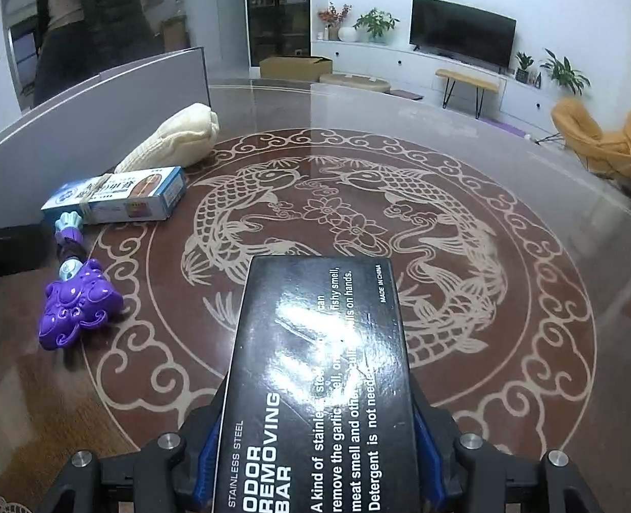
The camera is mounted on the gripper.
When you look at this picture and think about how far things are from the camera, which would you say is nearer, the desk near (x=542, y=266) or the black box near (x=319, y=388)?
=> The black box.
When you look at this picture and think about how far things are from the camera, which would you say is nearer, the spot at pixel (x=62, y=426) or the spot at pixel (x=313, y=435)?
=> The spot at pixel (x=313, y=435).
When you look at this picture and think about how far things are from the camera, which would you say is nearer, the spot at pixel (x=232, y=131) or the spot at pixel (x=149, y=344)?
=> The spot at pixel (x=149, y=344).
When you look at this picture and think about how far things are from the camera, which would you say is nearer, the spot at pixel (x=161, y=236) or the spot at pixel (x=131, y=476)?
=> The spot at pixel (x=131, y=476).
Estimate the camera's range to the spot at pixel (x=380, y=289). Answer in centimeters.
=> About 12.5 centimeters.
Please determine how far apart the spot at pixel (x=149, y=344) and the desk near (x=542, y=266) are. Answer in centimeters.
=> About 26.9 centimeters.
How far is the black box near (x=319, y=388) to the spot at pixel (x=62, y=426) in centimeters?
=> About 14.6 centimeters.
